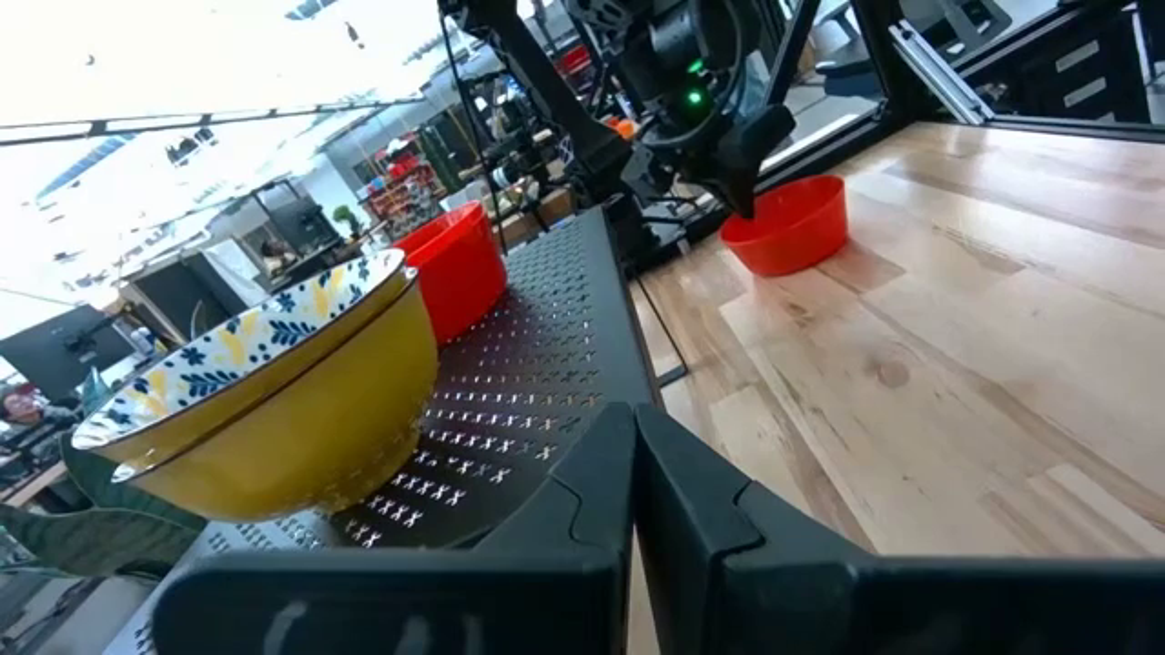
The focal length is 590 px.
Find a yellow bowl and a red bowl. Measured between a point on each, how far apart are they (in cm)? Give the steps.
Yellow bowl: pixel (321, 443), depth ≈ 19.8 cm
Red bowl: pixel (794, 233), depth ≈ 51.3 cm
Difference in the image plane ≈ 29.7 cm
Depth difference = 51.3 - 19.8 = 31.5 cm
Total distance = √(difference in the image plane² + depth difference²) = √(29.7² + 31.5²) = 43.3 cm
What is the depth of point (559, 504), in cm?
6.7
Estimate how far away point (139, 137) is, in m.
4.442
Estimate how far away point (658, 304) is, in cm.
63.9
